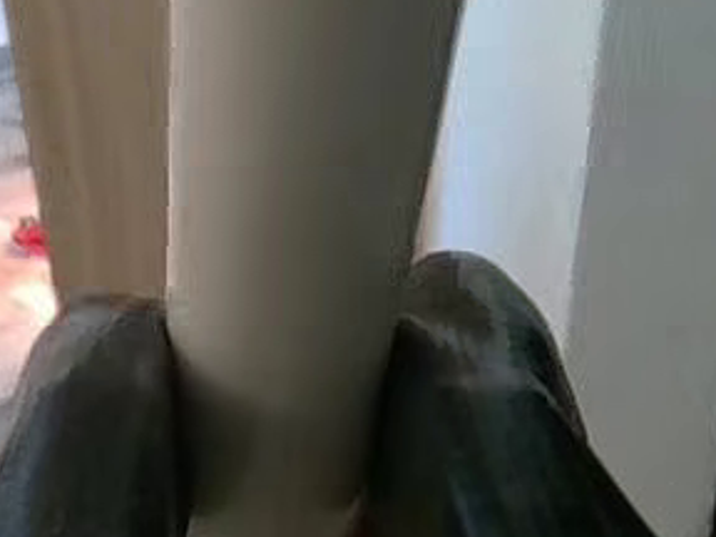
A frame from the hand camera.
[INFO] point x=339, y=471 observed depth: 9 cm
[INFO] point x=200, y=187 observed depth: 8 cm
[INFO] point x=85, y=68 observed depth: 100 cm
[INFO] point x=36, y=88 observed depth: 100 cm
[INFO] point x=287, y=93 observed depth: 7 cm
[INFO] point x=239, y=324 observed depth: 8 cm
